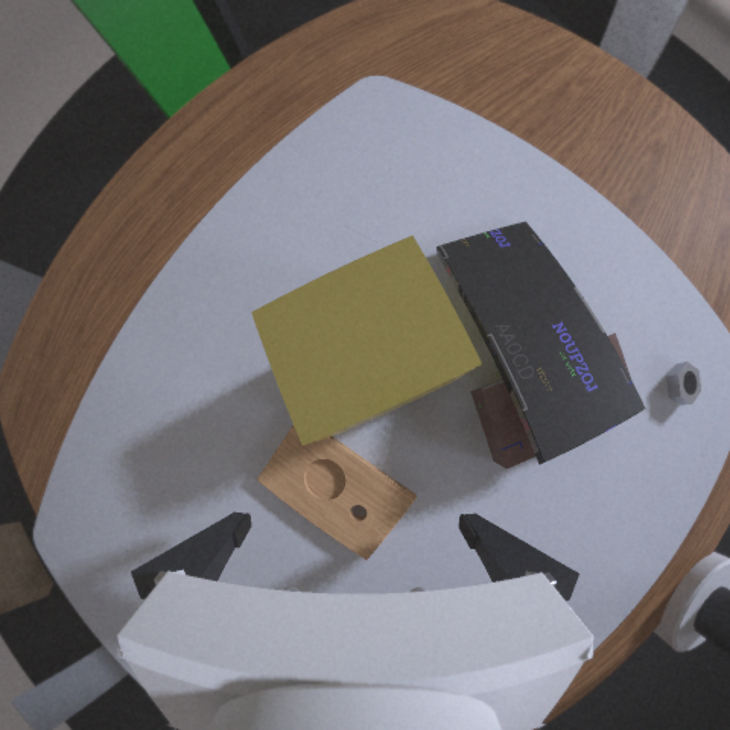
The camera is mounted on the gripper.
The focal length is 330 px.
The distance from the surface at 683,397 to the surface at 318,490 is 246 mm.
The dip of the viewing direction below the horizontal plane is 80°.
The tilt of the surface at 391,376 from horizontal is 0°.
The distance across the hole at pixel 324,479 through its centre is 24 mm.
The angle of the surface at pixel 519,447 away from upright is 90°.
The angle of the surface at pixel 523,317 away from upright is 73°.
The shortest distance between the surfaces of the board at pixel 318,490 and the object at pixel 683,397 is 189 mm.
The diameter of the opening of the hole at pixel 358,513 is 10 mm.
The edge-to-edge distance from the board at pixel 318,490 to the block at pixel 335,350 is 6 mm.
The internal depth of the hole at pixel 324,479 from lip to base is 4 mm.
